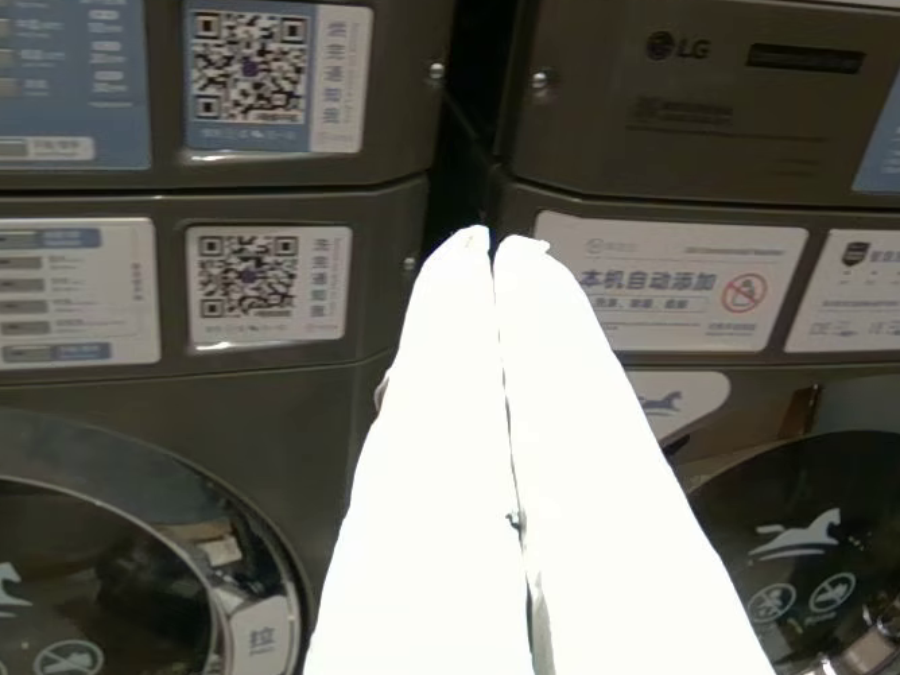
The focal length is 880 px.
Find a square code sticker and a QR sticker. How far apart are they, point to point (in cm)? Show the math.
Square code sticker: at (268, 271), depth ≈ 56.6 cm
QR sticker: at (251, 46), depth ≈ 48.2 cm
Gap in the image plane ≈ 11.8 cm
Depth gap = 56.6 - 48.2 = 8.4 cm
Distance = √(gap in the image plane² + depth gap²) = √(11.8² + 8.4²) = 14.5 cm
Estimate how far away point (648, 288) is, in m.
0.616
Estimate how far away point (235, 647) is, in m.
0.770
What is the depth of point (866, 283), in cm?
64.3
